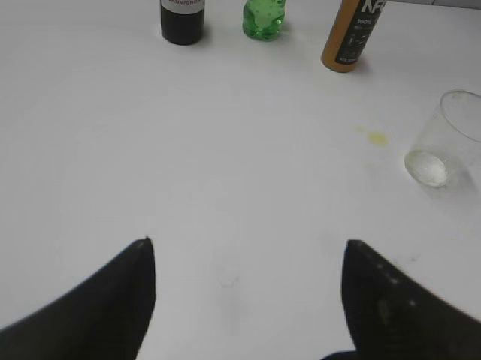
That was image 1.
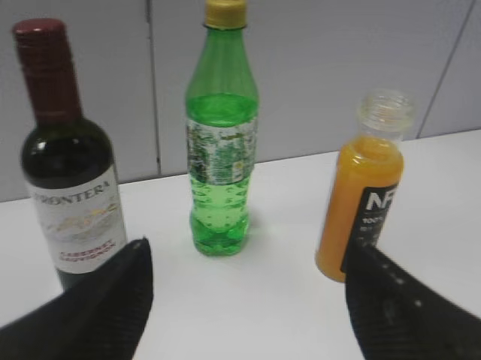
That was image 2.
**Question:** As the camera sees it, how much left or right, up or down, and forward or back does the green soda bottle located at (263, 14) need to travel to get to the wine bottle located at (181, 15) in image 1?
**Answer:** 10.5 cm to the left, 1.3 cm down, 2.8 cm back

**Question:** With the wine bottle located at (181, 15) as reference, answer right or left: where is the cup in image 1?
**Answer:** right

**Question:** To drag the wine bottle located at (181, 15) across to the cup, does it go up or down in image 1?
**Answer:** down

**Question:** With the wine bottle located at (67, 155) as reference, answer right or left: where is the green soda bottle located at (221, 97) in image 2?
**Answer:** right

